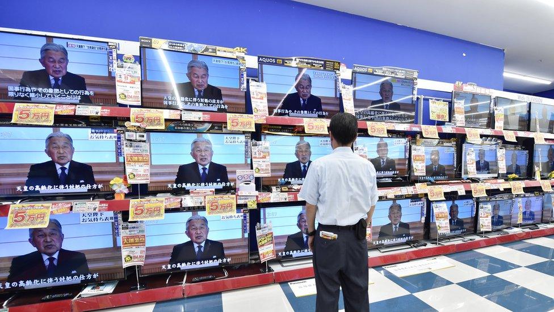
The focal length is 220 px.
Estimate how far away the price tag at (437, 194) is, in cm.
230.1
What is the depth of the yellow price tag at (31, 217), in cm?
130.4
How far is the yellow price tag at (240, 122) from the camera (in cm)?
170.2
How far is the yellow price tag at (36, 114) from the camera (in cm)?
133.4
